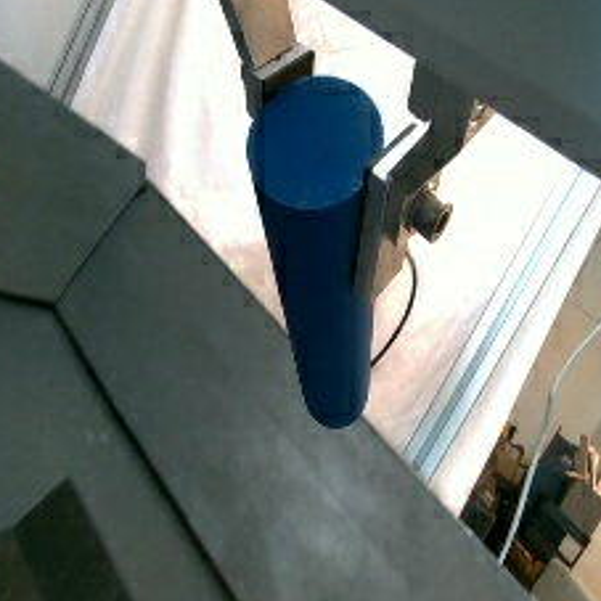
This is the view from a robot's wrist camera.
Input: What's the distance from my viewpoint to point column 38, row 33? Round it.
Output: approximately 34 inches
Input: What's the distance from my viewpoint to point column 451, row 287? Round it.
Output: approximately 22 inches
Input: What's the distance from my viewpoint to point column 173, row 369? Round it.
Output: approximately 19 inches
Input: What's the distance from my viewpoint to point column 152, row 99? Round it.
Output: approximately 32 inches
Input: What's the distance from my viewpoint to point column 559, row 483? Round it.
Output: approximately 151 inches
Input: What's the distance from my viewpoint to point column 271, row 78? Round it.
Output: approximately 5 inches
